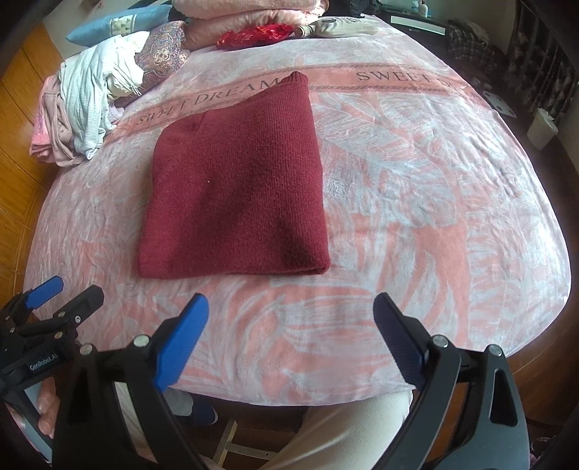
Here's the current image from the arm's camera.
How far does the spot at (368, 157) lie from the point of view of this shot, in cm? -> about 26.5 centimeters
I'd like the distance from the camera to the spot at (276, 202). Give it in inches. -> about 8.4 inches
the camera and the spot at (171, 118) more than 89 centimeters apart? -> nope
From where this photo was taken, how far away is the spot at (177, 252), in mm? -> about 234 millimeters
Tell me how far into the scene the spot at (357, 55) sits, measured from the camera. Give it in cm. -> about 39.3 centimeters
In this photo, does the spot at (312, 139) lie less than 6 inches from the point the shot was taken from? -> nope
